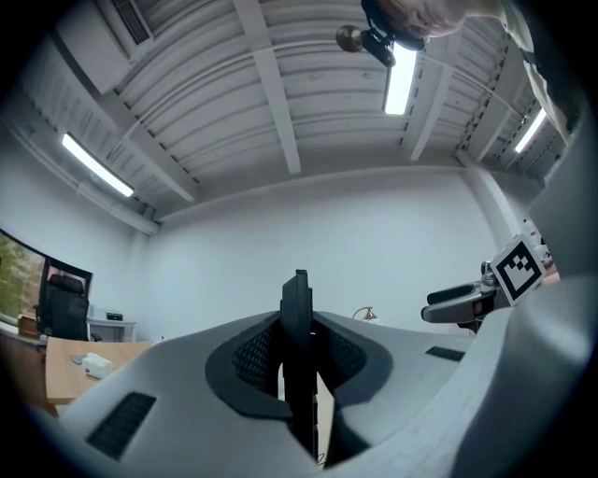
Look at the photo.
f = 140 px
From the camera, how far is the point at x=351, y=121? approx. 1.42 metres
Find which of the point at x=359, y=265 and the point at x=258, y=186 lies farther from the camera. the point at x=258, y=186
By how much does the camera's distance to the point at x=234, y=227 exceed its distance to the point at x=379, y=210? approx. 0.25 metres
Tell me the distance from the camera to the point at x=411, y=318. approx. 1.08 metres
